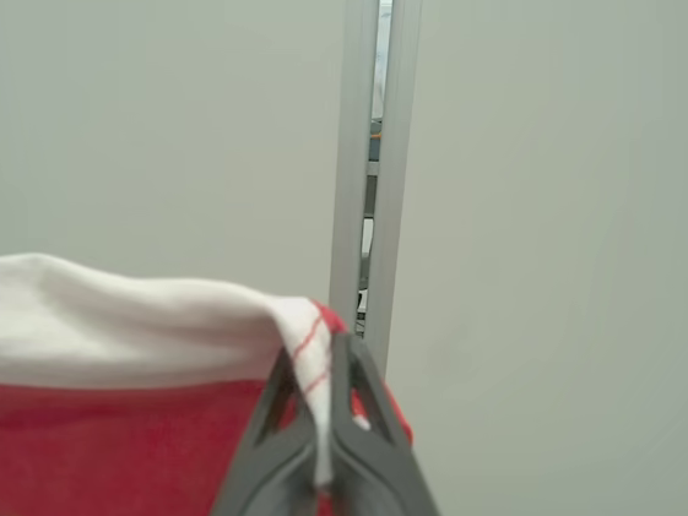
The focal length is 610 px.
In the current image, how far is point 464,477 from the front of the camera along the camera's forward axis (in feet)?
2.44

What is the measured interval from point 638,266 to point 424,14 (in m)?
0.36

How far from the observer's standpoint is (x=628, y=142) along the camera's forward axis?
666 millimetres

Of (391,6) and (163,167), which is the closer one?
(391,6)

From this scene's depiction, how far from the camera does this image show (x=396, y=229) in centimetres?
72.3

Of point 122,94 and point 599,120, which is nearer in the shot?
point 599,120

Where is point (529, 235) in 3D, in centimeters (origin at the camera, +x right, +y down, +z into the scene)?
(20.6, -2.3, 69.5)

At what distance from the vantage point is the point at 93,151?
0.77 m

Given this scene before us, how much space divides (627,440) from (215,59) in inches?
25.70

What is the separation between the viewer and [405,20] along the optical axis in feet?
2.26

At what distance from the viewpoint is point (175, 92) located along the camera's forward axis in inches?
29.17

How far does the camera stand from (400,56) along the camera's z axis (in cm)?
69.7

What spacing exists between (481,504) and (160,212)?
0.54 meters

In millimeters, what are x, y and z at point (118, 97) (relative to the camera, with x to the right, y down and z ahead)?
(-279, -198, 752)

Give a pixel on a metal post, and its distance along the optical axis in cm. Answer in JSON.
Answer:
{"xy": [401, 110], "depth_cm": 70.4}

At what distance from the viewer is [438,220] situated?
71.2 centimetres

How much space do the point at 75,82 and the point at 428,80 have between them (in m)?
0.43
